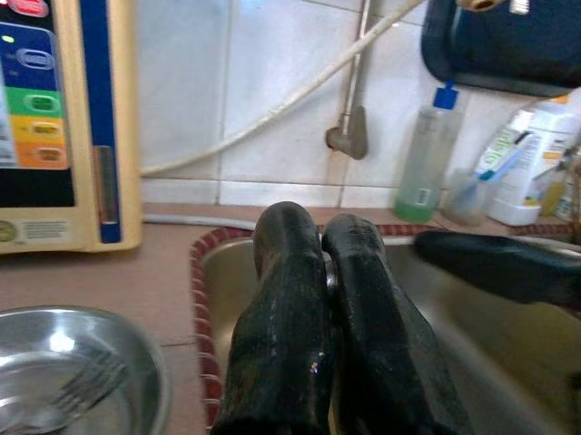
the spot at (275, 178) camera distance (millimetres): 529
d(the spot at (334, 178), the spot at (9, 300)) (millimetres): 420
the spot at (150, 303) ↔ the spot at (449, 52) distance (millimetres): 488
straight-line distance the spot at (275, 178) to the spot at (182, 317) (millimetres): 280
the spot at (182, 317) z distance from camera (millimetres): 293
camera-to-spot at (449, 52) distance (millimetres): 494
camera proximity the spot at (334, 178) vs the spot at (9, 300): spot at (9, 300)
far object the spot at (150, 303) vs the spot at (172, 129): spot at (172, 129)
